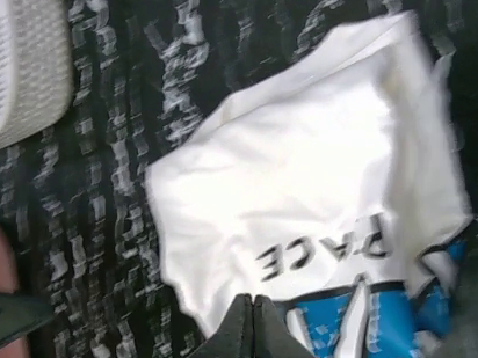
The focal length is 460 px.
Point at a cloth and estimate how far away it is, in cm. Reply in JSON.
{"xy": [314, 197], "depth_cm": 33.4}
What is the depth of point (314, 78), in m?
0.360
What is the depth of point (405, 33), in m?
0.317
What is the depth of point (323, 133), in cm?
31.4
